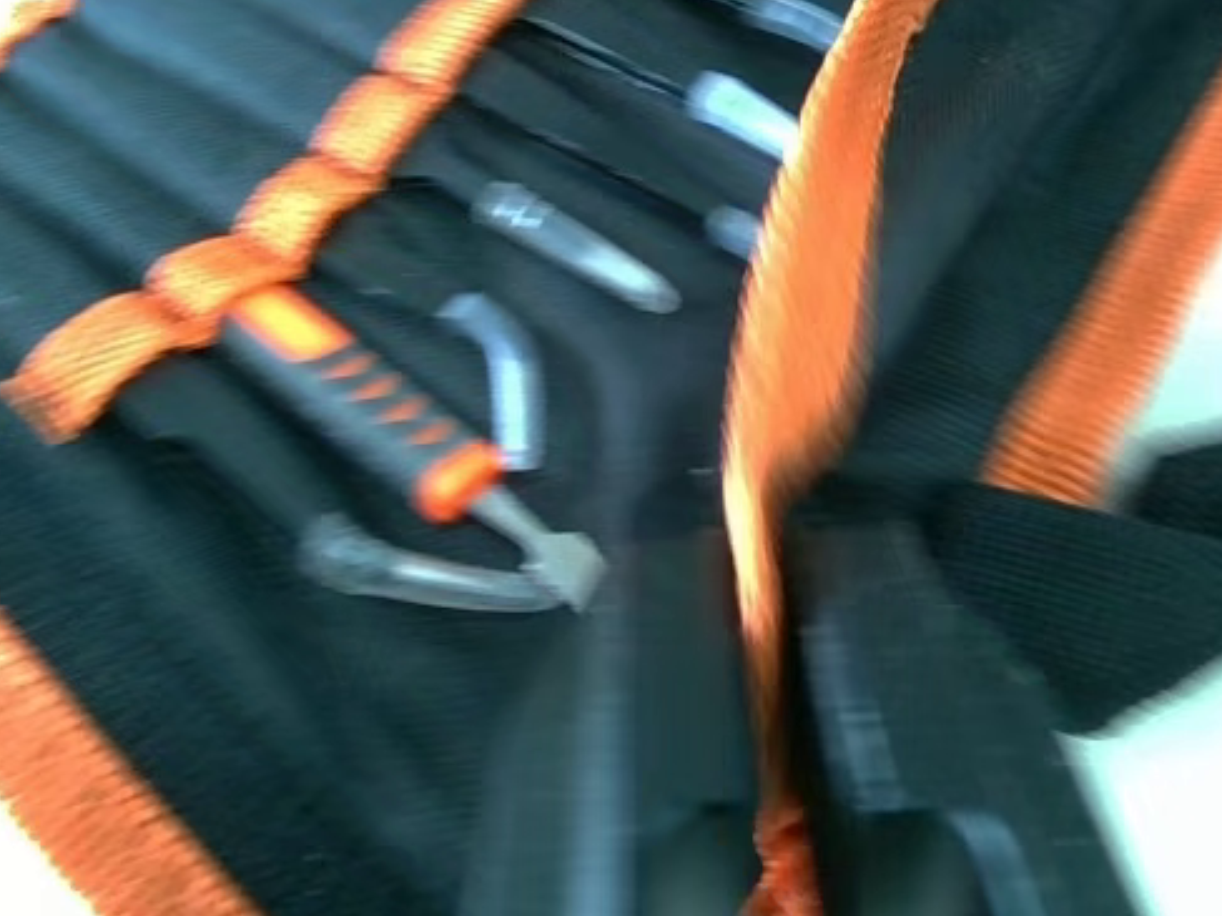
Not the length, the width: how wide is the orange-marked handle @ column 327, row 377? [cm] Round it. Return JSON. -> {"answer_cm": 1}
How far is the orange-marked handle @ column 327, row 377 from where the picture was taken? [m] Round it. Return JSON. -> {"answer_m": 0.11}
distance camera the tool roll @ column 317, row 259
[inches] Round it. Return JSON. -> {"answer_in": 5}
